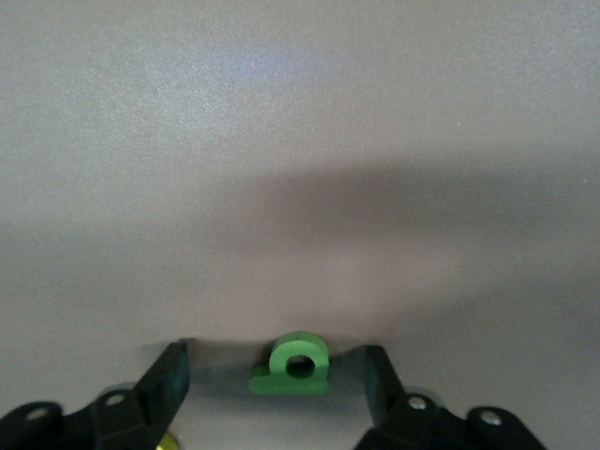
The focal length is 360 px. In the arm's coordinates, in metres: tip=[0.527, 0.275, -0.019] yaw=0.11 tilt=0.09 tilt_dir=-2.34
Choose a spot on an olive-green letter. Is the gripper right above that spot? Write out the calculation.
Olive-green letter: at (298, 367)
Going straight down, the gripper lands at: (278, 358)
Gap right in the picture ≈ 0.010 m
Gap up in the picture ≈ 0.005 m, ignoring height (the point only appears below the landing spot because of the viewpoint)
Picture right, in the arm's axes = (cos(yaw), sin(yaw)) = (cos(0.11), sin(0.11)) = (0.994, 0.110)
Picture up, in the arm's axes = (-sin(yaw), cos(yaw)) = (-0.110, 0.994)
Move = gap right × picture right + gap up × picture up = 0.010 × (0.994, 0.110) + 0.005 × (-0.110, 0.994) = (0.009, 0.006) m
Goal = tip + move = (0.527, 0.275) + (0.009, 0.006) = (0.536, 0.281) m
Distance to move = √(0.009² + 0.006²) = 0.011 m
Lined up (within 0.02 m)? 0.011 < 0.02, so yes
